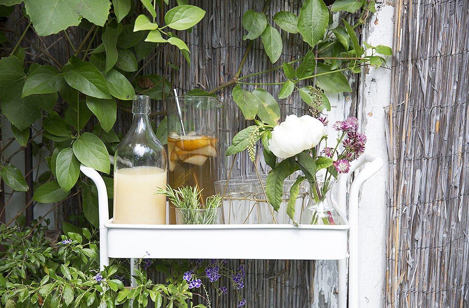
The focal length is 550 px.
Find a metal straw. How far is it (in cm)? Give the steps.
Location: (179, 112)
Endpoints: (174, 88), (184, 135)
Apparent span = sqrt((184 - 174)^2 + (135 - 88)^2) = 48 px
Physical span: about 11.2 cm
Distance from the camera = focal length * physical span / apparent span = 550 * 11.2 / 48 = 128.3 cm
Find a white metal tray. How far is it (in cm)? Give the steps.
Location: (227, 241)
Endpoints: (101, 243), (345, 241)
Apparent span = sqrt((345 - 101)^2 + (243 - 241)^2) = 244 px
Physical span: about 52.5 cm
Distance from the camera = focal length * physical span / apparent span = 550 * 52.5 / 244 = 118.3 cm
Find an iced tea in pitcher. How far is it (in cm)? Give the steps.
Location: (192, 144)
Endpoints: (173, 222), (192, 97)
Apparent span = sqrt((192 - 173)^2 + (222 - 97)^2) = 126 px
Physical span: about 29.6 cm
Distance from the camera = focal length * physical span / apparent span = 550 * 29.6 / 126 = 129.2 cm
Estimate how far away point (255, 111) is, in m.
1.400
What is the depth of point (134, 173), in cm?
123.7
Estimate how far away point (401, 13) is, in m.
1.417
